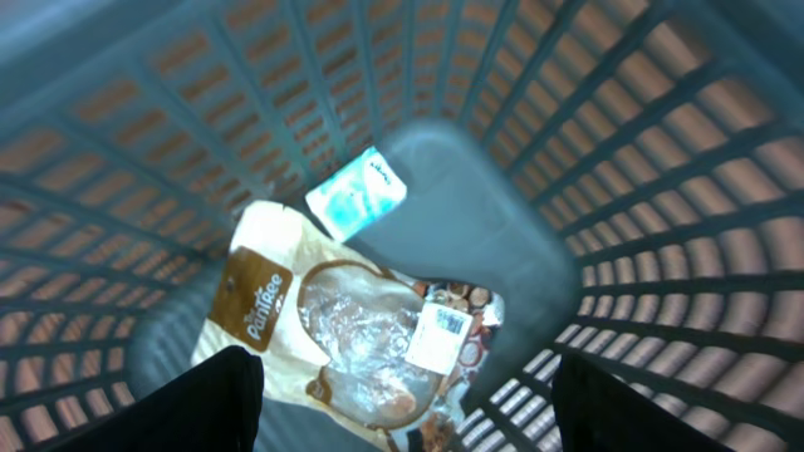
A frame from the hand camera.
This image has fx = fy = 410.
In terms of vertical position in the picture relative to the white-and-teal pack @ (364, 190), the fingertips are further down.
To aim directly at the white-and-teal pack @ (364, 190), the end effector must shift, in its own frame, down.
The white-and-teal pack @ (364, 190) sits 0.26 m from the gripper's fingertips.
